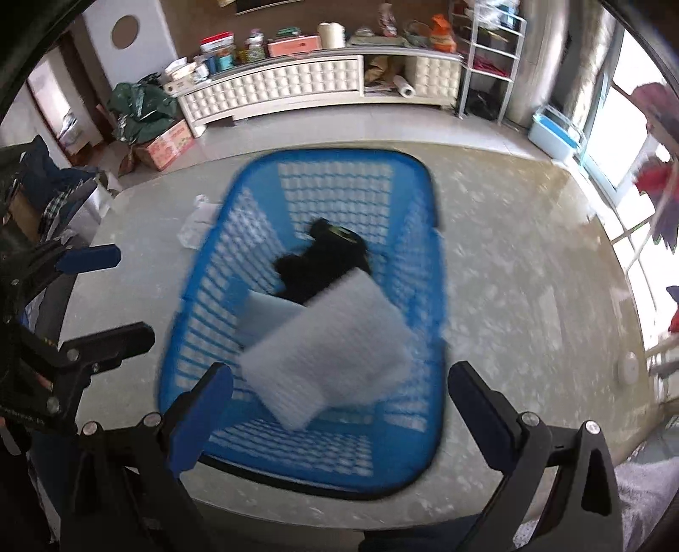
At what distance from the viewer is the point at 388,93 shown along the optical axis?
4.047 ft

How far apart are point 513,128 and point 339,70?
1181mm

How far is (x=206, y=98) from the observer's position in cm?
112.0

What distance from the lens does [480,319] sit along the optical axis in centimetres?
27.8

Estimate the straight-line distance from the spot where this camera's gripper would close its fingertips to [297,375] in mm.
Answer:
78

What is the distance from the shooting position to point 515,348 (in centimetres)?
25.7

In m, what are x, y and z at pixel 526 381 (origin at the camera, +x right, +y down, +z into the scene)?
(0.221, 0.109, 0.238)

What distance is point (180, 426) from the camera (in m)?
0.061

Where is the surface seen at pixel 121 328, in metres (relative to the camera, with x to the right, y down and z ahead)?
(-0.104, 0.019, 0.090)

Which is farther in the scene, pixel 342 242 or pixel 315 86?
pixel 315 86

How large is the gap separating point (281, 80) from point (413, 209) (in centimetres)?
148.1

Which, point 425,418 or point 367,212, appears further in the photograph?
point 367,212

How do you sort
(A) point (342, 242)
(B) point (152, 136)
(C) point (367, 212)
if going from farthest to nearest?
(B) point (152, 136) > (C) point (367, 212) > (A) point (342, 242)

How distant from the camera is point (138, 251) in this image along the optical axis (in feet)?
1.238

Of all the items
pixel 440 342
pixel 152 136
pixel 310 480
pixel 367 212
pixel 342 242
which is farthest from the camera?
pixel 152 136

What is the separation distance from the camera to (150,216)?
41.6 cm

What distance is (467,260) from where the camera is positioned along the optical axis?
315mm

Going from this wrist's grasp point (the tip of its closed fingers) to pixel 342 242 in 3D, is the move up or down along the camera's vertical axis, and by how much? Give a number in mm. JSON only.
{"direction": "up", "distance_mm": 81}

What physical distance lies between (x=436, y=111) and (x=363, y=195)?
154.0 centimetres

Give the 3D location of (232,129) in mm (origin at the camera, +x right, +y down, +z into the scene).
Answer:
(-692, -1024, 1326)

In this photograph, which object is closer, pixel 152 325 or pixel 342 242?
pixel 342 242

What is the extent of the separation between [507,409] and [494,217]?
1.201 ft

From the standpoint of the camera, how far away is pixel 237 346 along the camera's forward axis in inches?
8.34

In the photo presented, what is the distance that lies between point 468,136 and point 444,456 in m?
1.517

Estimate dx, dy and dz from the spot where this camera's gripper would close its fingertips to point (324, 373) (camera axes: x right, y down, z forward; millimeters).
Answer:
(-14, 28, 66)

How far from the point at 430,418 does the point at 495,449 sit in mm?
64

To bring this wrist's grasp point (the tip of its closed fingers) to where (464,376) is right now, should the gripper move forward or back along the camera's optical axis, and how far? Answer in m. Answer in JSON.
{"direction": "back", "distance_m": 0.039}
